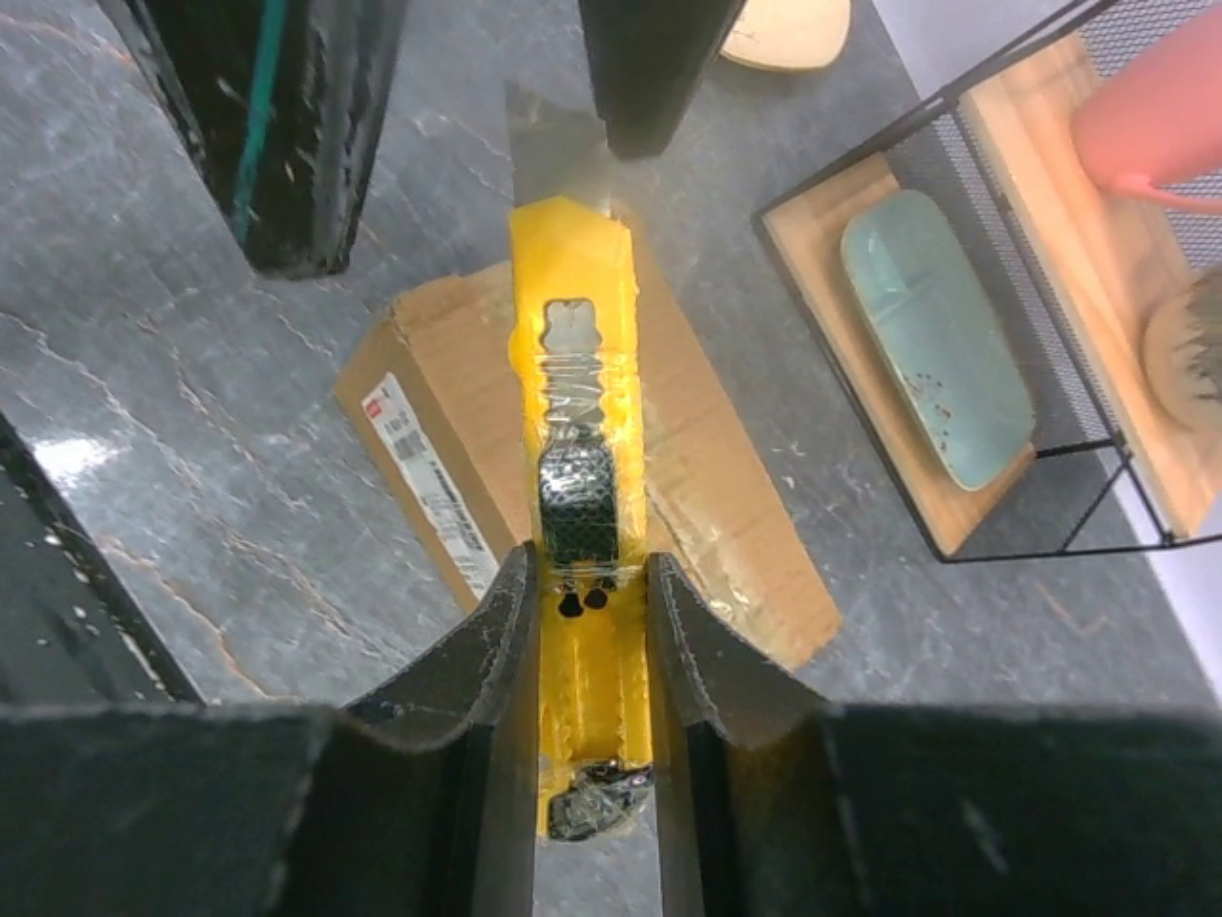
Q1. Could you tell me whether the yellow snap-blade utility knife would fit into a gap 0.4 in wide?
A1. no

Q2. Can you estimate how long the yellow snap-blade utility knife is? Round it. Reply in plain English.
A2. Estimated 5 in.

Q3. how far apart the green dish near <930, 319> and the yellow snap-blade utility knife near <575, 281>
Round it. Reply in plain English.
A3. The distance is about 20 in.

